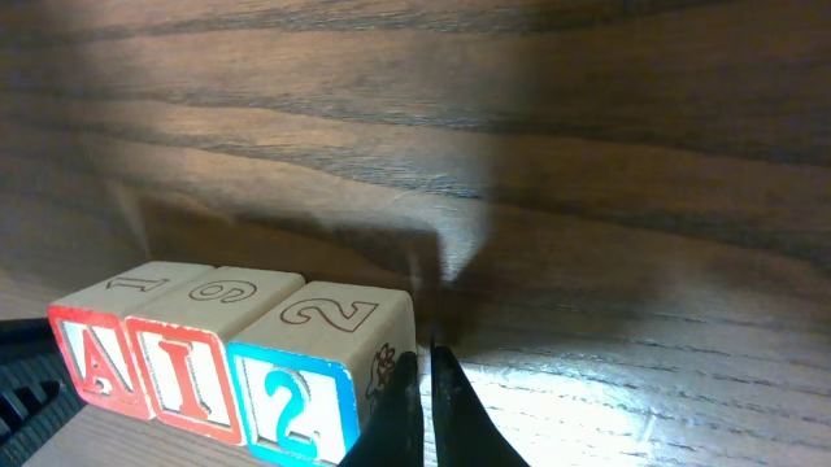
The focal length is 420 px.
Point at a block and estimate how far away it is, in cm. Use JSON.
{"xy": [183, 326], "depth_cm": 8.9}
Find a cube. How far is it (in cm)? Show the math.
Location: (87, 313)
Opposite edges: (84, 399), (139, 266)
Size in the image = sqrt((139 - 84)**2 + (399 - 266)**2) = 144 px
True size ~ 3.7 cm
Distance from the camera = focal length * true size / size in the image = 420 * 3.7 / 144 = 10.8 cm
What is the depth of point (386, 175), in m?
0.094
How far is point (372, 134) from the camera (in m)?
0.092
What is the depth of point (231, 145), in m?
0.107
